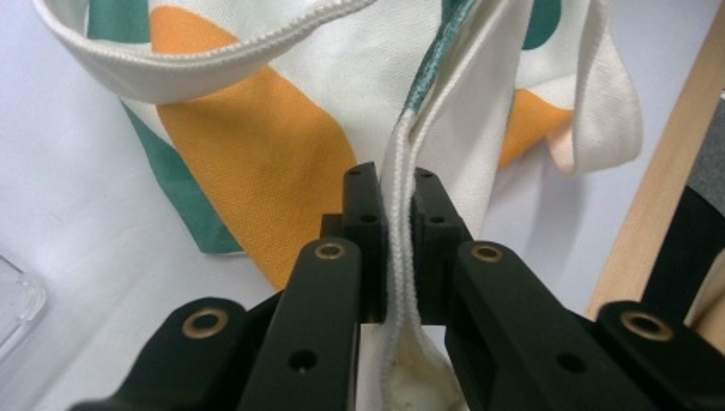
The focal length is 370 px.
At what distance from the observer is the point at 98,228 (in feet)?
0.517

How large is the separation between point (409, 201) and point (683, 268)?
0.292 meters

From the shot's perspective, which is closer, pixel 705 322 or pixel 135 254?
pixel 135 254

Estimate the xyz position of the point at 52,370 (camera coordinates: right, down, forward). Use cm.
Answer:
(-11.7, 6.3, 13.9)

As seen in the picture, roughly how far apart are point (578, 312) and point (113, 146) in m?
0.227

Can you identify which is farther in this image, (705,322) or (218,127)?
(705,322)

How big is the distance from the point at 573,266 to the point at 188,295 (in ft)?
0.573

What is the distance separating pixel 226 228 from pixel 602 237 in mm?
181

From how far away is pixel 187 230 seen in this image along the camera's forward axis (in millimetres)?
161

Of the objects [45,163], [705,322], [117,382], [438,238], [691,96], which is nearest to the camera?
[438,238]

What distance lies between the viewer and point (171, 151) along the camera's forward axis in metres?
0.163

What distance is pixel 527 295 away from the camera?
6.3 cm

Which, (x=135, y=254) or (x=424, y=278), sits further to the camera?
(x=135, y=254)

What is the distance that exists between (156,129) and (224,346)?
137 mm

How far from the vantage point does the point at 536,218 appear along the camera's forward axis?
0.181m

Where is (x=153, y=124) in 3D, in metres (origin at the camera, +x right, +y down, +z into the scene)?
(-0.091, -0.035, 0.161)

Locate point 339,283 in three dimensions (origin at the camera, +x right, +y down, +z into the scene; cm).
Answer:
(-0.4, 1.4, 6.8)

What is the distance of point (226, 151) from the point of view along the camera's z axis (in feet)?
0.509

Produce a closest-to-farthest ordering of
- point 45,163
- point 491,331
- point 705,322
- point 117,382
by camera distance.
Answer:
point 491,331
point 117,382
point 45,163
point 705,322

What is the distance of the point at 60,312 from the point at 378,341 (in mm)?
136

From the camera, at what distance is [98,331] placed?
0.476 ft

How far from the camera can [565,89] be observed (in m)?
0.178

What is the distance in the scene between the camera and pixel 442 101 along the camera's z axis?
107 millimetres
